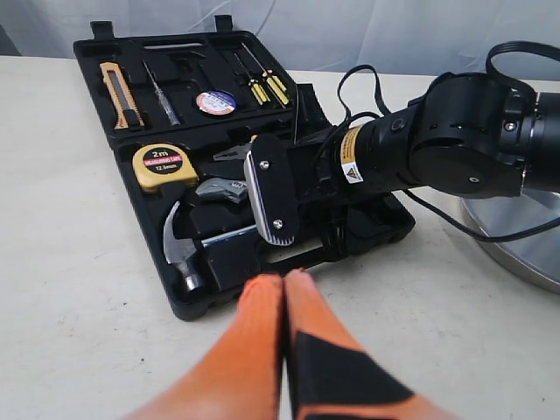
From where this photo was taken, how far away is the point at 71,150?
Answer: The distance from the camera to the point at 71,150 is 48.4 cm.
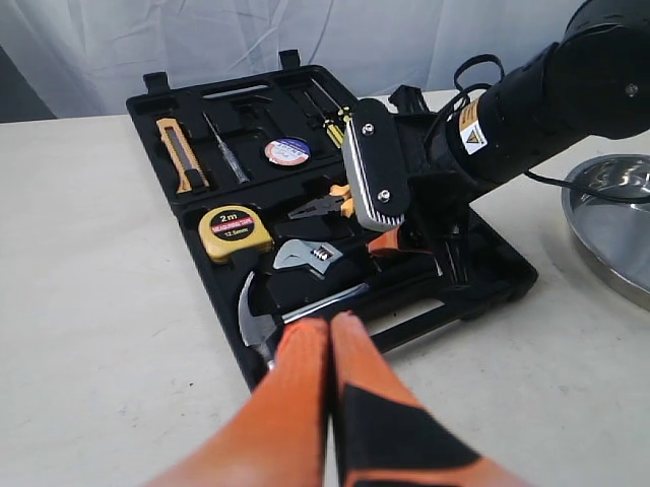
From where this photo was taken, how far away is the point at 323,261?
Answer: The distance from the camera to the point at 323,261 is 43.3 cm.
